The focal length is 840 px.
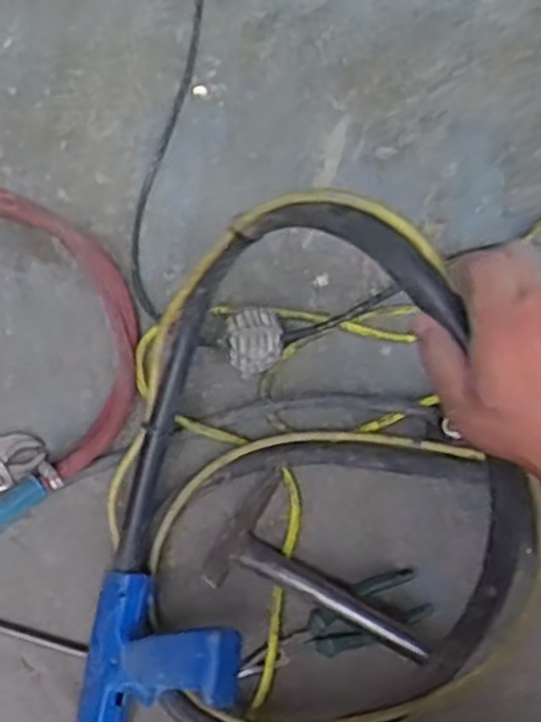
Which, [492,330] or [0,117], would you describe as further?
[0,117]

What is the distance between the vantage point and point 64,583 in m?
0.743

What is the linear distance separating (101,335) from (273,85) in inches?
13.15

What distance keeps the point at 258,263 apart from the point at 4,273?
10.09 inches

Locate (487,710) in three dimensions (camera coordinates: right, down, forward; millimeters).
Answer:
(196, 316, 750)

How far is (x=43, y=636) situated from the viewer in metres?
0.716

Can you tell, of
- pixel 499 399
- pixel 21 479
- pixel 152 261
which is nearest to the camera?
pixel 499 399

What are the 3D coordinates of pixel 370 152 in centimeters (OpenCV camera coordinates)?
(10.2, -21.5, 93.1)

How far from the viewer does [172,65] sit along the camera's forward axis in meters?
0.941

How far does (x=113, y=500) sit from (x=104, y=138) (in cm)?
40.1

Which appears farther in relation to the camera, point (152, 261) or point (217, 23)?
point (217, 23)

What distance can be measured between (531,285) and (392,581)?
0.355 metres

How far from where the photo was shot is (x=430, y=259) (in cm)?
53.7

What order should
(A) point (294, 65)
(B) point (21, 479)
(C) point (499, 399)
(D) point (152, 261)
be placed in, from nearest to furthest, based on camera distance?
(C) point (499, 399) < (B) point (21, 479) < (D) point (152, 261) < (A) point (294, 65)

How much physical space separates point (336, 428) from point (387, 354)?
3.52 inches

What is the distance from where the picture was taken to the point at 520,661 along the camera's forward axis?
0.766 meters

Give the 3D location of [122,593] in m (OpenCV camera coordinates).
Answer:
(-0.124, 0.195, 0.683)

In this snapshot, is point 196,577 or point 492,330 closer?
point 492,330

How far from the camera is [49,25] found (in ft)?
3.110

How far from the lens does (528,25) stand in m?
0.990

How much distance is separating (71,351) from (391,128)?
1.345 ft

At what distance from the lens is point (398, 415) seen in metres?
0.796

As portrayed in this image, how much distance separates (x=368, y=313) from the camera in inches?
33.38
